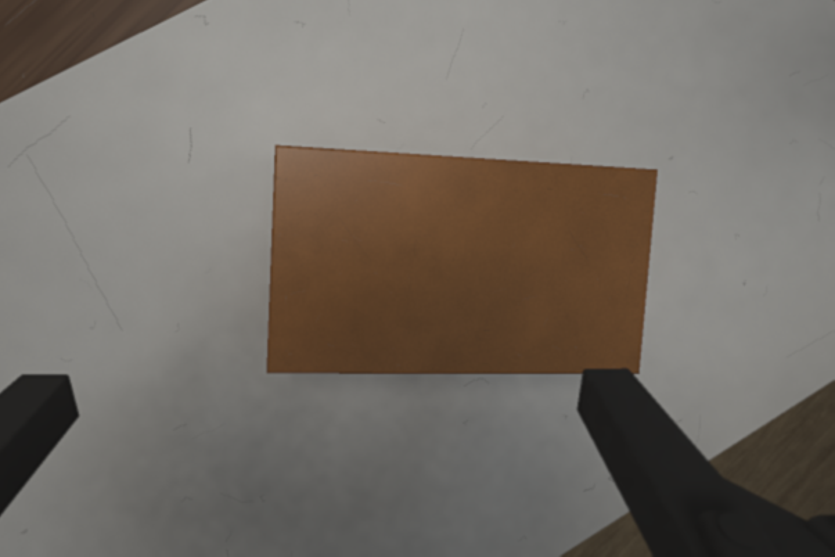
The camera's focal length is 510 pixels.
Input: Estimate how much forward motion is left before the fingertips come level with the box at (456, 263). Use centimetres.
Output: 7.8 cm.
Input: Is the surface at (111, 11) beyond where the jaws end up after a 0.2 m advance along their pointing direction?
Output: No.
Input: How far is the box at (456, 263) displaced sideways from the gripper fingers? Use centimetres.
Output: Right: 3.5 cm.
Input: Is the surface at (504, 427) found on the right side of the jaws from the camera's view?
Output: Yes.
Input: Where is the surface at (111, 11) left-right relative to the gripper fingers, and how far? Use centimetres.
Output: Left: 9.6 cm.
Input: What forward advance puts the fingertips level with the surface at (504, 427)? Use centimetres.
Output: 10.9 cm.
